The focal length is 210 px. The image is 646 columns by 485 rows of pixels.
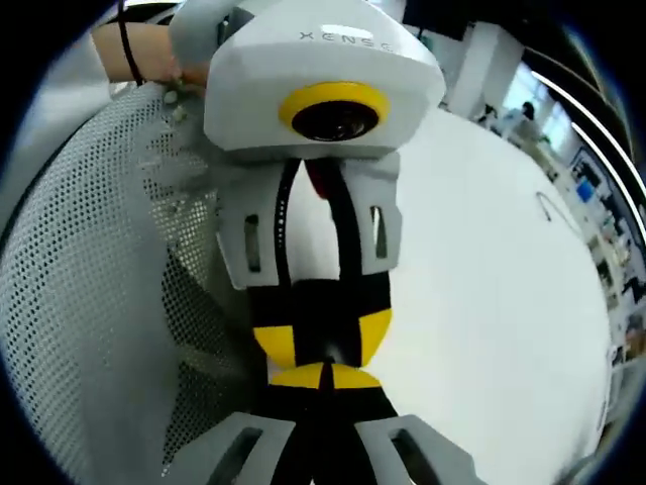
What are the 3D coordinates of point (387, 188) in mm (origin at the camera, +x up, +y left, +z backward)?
(34, -30, -96)

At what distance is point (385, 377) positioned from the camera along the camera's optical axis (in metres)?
0.13

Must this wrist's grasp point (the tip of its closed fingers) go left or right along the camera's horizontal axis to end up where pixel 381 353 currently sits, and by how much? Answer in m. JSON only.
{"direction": "right", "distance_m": 0.030}

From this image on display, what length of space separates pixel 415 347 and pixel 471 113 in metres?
3.72

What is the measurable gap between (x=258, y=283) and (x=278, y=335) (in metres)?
0.03

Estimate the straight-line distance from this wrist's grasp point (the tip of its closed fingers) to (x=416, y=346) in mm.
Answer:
65

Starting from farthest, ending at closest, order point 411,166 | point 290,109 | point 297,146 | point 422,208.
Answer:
point 411,166 → point 422,208 → point 297,146 → point 290,109

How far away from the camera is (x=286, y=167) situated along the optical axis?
8.6 cm

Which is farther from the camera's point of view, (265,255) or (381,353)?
(381,353)

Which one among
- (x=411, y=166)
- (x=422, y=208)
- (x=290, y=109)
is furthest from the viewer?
(x=411, y=166)

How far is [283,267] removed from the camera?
0.10 metres

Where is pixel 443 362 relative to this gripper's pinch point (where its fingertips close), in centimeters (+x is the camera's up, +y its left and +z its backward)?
(-2.8, -8.6, -1.3)

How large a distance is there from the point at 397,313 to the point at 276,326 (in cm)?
10.0

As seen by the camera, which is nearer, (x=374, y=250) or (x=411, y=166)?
(x=374, y=250)

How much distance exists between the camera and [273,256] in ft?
0.31

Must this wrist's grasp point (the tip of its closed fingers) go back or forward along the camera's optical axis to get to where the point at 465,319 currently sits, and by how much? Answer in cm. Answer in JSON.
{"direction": "forward", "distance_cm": 3.3}

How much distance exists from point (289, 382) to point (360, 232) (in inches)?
2.93

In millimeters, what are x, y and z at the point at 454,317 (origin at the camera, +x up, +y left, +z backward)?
(-52, -116, -161)

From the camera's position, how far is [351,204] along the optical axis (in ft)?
0.32

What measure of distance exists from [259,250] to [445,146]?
0.43 meters

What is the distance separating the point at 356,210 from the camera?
0.317ft

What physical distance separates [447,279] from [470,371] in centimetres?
9.1

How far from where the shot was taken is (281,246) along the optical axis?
101 mm

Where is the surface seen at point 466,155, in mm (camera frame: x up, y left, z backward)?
(221, -301, -339)

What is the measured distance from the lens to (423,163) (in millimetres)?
280

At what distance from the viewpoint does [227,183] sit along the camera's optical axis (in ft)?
0.27

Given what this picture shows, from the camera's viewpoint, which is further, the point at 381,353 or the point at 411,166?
the point at 411,166
